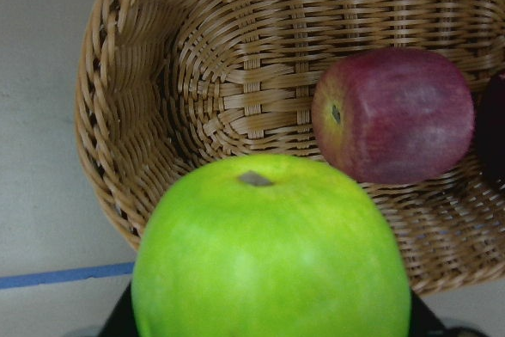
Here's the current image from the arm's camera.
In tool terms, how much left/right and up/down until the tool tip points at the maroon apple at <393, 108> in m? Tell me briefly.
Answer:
Just 0.068 m to the right and 0.069 m up.
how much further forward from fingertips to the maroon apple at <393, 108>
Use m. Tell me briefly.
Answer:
0.044 m ahead.
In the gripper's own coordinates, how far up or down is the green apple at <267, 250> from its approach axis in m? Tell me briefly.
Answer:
Estimate: 0.027 m up.
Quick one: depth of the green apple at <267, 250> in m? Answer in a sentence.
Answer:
It's roughly 0.126 m from the lens.
